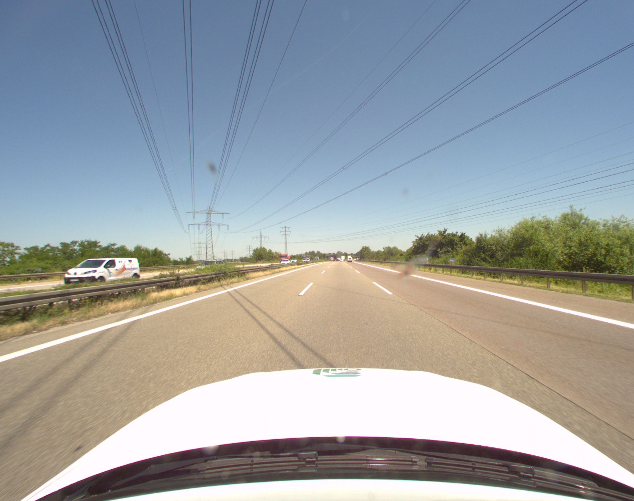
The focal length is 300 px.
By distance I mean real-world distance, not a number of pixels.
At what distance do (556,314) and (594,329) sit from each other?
65.4 inches

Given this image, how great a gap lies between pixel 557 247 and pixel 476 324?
19026 mm

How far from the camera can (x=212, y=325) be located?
23.5ft

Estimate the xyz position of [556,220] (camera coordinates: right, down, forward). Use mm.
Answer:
(18636, -2320, 22211)

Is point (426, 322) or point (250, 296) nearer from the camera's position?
point (426, 322)

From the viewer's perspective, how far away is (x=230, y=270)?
21960 mm

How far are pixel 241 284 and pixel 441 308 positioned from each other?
13.1 meters

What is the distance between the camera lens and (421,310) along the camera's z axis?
8.40 metres

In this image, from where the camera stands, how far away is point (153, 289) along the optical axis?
13.9 meters

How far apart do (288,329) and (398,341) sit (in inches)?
95.9

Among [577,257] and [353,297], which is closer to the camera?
[353,297]

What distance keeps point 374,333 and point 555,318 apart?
4574 mm

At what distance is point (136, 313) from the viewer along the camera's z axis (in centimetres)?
918

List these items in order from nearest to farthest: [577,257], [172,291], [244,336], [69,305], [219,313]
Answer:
[244,336]
[219,313]
[69,305]
[172,291]
[577,257]

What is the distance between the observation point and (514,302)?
9.22 m

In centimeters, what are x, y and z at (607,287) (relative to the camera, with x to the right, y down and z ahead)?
(1249, 156, 1211)

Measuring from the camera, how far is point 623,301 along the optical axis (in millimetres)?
8864

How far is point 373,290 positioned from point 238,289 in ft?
23.1

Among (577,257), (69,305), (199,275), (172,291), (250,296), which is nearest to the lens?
(69,305)

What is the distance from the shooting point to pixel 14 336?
676 centimetres

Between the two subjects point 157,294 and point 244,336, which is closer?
point 244,336

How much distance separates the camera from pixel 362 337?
18.1ft

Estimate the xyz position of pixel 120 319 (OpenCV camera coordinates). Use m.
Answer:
(-5.24, 1.83, 8.27)
